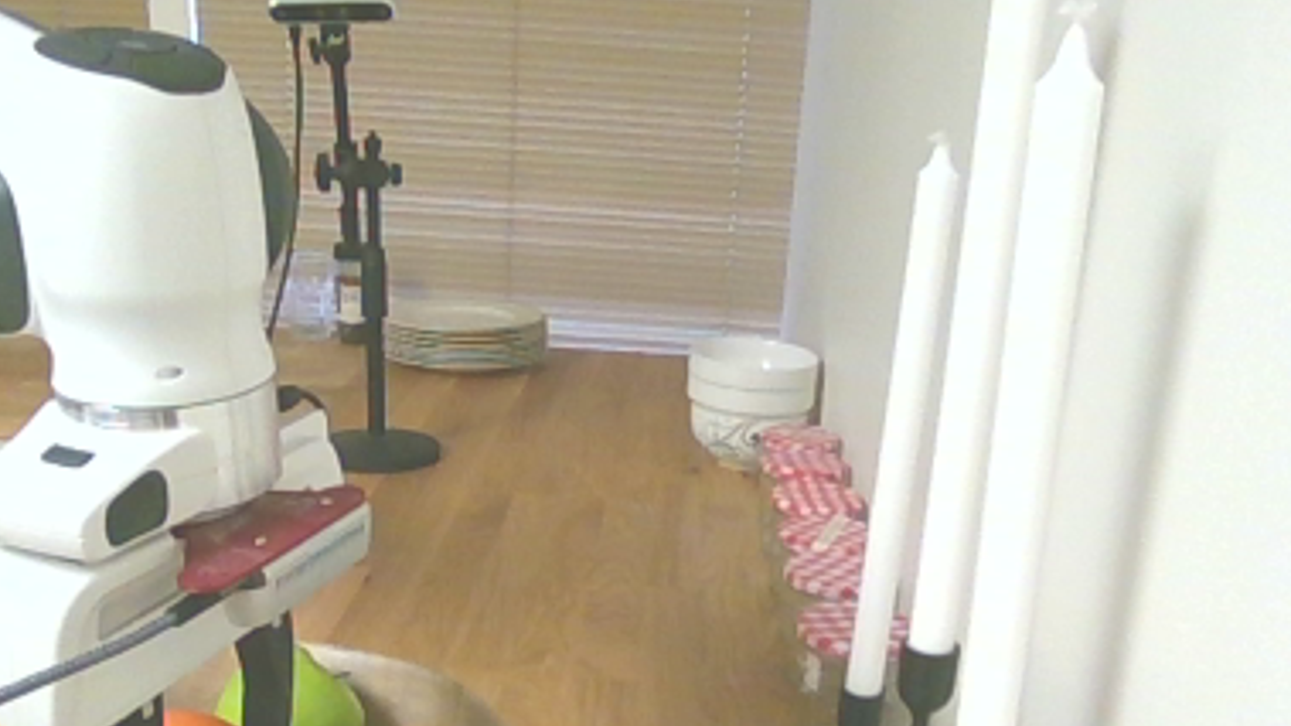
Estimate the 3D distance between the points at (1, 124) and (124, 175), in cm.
6.8
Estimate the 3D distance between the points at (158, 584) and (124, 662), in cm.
3.4
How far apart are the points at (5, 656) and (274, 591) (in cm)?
13.6
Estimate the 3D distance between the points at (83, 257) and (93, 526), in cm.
9.7
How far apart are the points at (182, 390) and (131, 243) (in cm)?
5.7
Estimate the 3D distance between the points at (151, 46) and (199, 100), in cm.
3.0
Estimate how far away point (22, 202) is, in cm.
49.1
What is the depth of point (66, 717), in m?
0.499
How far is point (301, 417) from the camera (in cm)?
61.7
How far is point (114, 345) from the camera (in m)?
0.491
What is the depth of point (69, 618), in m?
0.484
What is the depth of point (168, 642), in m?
0.543
